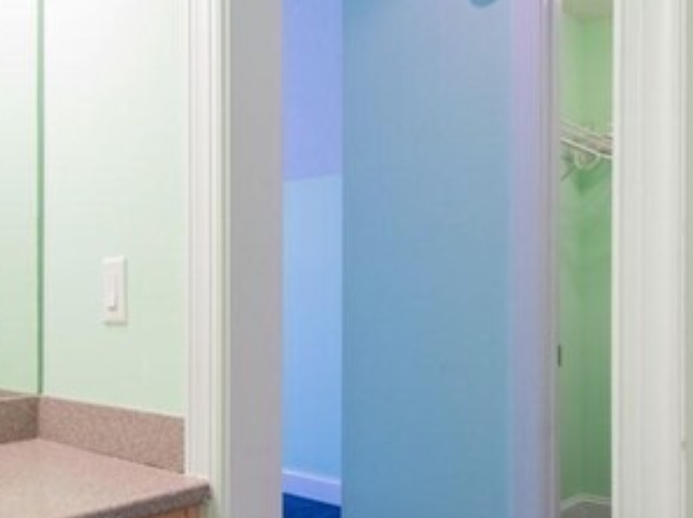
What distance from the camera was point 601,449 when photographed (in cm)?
379

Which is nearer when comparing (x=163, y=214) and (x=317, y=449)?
(x=163, y=214)

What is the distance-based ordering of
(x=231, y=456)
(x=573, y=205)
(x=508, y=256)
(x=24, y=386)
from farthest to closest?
(x=573, y=205)
(x=508, y=256)
(x=24, y=386)
(x=231, y=456)

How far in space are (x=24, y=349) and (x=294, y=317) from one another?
109 inches

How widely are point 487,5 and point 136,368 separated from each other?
151 cm

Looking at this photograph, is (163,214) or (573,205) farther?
(573,205)

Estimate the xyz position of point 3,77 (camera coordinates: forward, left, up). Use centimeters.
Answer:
(149, 73, 38)

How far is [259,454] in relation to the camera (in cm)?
115

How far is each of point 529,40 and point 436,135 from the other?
0.37 metres

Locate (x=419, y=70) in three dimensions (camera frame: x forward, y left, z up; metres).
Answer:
(2.31, -0.22, 0.58)

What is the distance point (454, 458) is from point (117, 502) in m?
1.39

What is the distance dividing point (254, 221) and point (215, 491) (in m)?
0.43

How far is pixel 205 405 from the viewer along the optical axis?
111 centimetres

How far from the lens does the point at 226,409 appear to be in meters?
1.10

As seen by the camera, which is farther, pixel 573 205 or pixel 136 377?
pixel 573 205

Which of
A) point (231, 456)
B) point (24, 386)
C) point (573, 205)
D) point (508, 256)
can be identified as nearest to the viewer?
point (231, 456)

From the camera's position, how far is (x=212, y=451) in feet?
3.60

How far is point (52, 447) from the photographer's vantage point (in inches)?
52.4

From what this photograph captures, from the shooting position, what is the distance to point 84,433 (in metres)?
1.31

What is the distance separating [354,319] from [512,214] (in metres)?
0.66

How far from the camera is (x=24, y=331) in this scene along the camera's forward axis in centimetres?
143

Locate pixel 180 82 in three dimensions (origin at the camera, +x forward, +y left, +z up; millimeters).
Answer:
(1198, 279, 290)

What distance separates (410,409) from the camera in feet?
7.50
